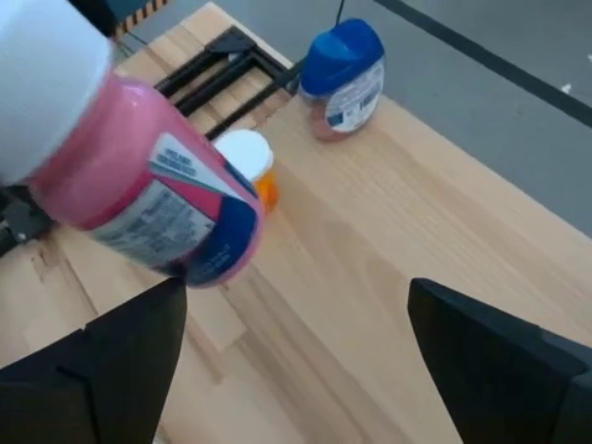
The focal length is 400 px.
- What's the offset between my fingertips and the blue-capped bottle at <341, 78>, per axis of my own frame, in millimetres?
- 46 mm right / 52 mm up / 219 mm forward.
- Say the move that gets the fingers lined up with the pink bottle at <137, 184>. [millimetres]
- 36 mm left / 35 mm up.
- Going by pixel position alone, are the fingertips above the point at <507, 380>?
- Yes.
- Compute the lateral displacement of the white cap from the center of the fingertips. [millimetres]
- 22 mm left.
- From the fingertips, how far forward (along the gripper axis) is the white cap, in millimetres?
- Around 191 mm.
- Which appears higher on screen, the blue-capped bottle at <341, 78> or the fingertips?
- The blue-capped bottle at <341, 78>.
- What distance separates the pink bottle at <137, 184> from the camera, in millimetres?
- Around 80 mm.
